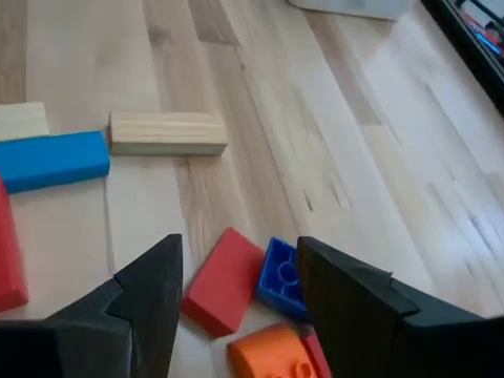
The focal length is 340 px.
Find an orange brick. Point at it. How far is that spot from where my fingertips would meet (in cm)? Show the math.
Where the fingertips would meet: at (242, 249), depth ≈ 10.9 cm
Orange brick: at (273, 352), depth ≈ 16.7 cm
Forward = object depth - fingertip depth = 16.7 - 10.9 = 5.8 cm
Right of the fingertips ≈ 2.1 cm
Down from the fingertips ≈ 6.1 cm
Total distance = √(forward² + right² + down²) = √(5.8² + 2.1² + 6.1²) = 8.7 cm
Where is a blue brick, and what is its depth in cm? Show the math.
Position in the image: (284, 275)
Edges: (270, 240), (285, 315)
Size in pixels = √((285 - 270)² + (315 - 240)²) = 76 px
True size ≈ 4.3 cm
Depth = focal length × true size / size in pixels = 340 × 4.3 / 76 = 19.2 cm
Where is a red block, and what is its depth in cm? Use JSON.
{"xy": [225, 277], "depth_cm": 18.0}
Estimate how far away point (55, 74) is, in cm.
22.9
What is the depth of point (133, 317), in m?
0.06
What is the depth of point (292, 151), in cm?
26.2
